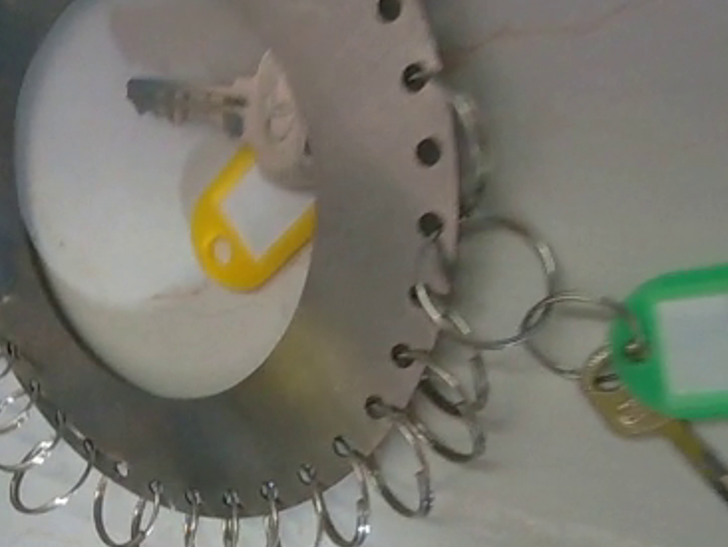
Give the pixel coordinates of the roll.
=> I can't spot any roll.
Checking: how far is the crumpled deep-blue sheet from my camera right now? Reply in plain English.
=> I don't see a crumpled deep-blue sheet.
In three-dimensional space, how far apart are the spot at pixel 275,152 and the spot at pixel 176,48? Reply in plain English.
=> Straight line: 31 mm.
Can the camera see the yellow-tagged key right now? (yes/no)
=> yes
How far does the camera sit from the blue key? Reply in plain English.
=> I don't see the blue key anywhere in the frame.
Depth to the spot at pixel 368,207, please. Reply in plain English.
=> Close to 135 mm.
